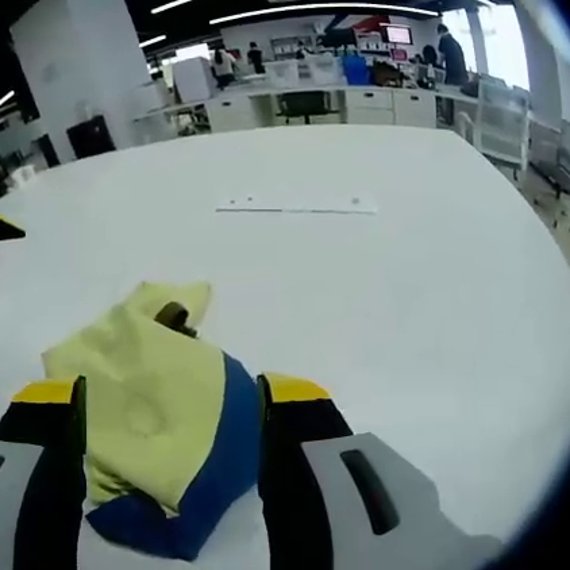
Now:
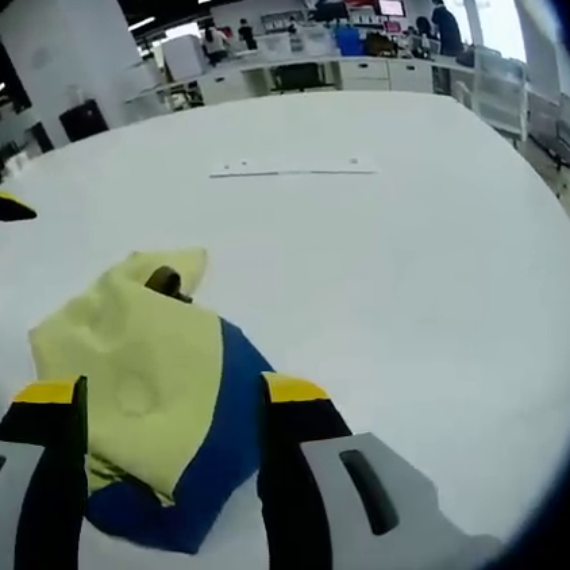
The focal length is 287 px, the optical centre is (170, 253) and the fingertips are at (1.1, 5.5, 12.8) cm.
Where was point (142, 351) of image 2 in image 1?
[153, 380]
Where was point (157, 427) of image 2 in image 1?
[163, 447]
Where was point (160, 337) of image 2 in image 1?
[169, 368]
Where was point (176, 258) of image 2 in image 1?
[184, 294]
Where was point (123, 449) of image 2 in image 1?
[131, 465]
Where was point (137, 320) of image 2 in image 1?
[148, 352]
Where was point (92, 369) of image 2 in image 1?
[105, 393]
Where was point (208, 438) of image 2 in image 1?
[211, 456]
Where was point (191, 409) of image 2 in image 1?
[195, 432]
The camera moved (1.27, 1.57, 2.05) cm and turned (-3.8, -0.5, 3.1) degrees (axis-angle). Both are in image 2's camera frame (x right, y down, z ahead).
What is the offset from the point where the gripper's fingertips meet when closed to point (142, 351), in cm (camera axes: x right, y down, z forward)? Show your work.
Same point in image 1: (153, 380)
Lens distortion: small
Corrected for the turn = (153, 380) rotated by (3.8, 0.5, -3.1) degrees = (162, 358)
Shift in x = 162 - 142 = 20 px
Pixels from centre = 162 - 170 = -8 px
Depth = (focal length · move right - pixels from centre · move ahead) / shift = (287 · 1.27 - (-8) · 2.05) / 20 = (364.49 - (-16.4)) / 20 = 380.89 / 20 = 19.0 cm
Right of the camera ≈ -1.9 cm
Down from the camera ≈ 6.9 cm
Offset = (right, down, depth) - fingertips = (-1.9, 6.9, 19.0) - (1.1, 5.5, 12.8) = (-3.0, 1.4, 6.2) cm
Between the fingers? no
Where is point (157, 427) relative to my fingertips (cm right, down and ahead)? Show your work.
Same point in image 1: (163, 447)
Lens distortion: too large to triangulate
Depth ≈ 16.1 cm
Right of the camera ≈ -0.8 cm
Down from the camera ≈ 11.3 cm
Offset = (right, down, depth) - fingertips = (-0.8, 11.3, 16.1) - (1.1, 5.5, 12.8) = (-1.9, 5.8, 3.3) cm
Between the fingers? no
